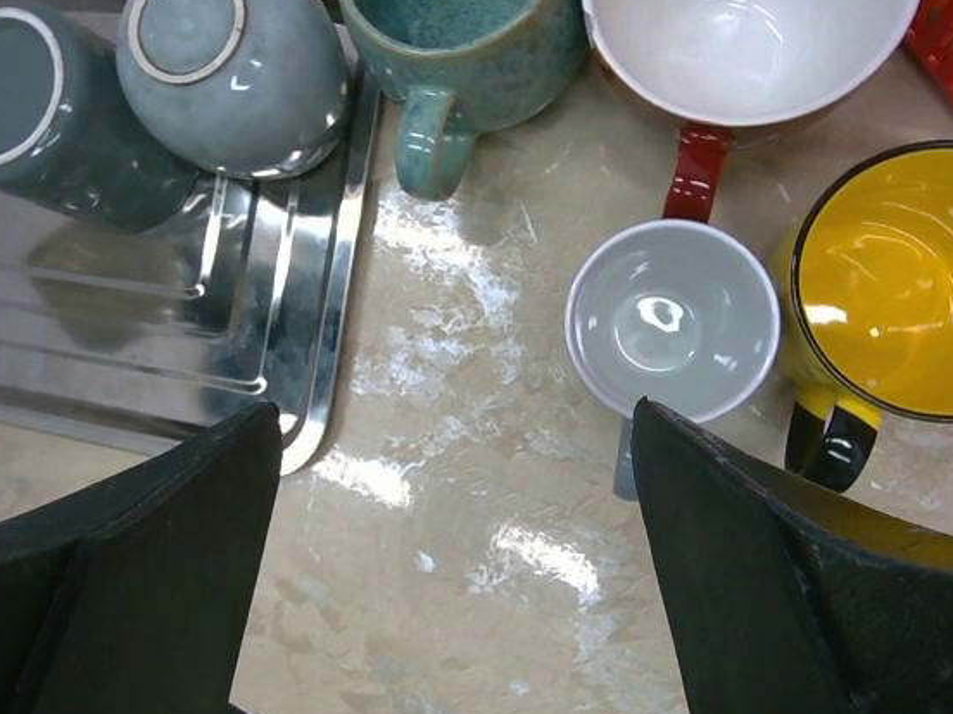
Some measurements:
the handle at (434, 152) offset left or right of the fingertips = 9 mm to the left
the handle at (434, 152) approach-axis distance ahead of gripper = 144 mm
the shiny steel tray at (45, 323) side-to-side offset relative to the gripper = 235 mm to the left
the mug at (460, 4) distance (gripper tips) = 254 mm
the small white cup at (672, 306) left-right relation to gripper = Right
